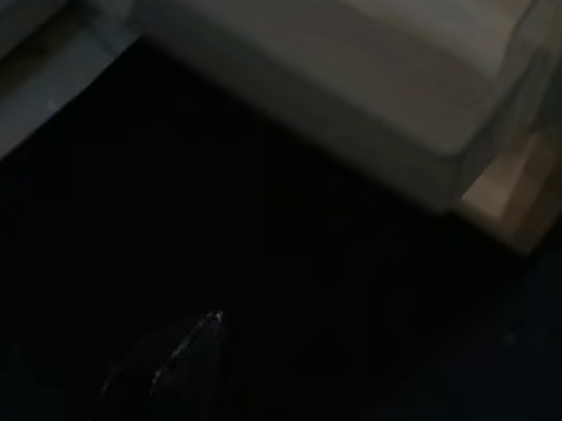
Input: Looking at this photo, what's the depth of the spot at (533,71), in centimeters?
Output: Approx. 38.1 cm.
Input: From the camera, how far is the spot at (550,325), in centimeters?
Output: Approx. 64.7 cm.
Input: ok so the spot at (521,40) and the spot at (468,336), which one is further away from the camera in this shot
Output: The spot at (468,336).
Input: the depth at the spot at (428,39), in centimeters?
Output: Approx. 41.5 cm.
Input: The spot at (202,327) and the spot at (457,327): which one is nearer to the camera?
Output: The spot at (202,327).
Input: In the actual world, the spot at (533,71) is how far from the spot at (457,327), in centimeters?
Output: Approx. 33.7 cm.
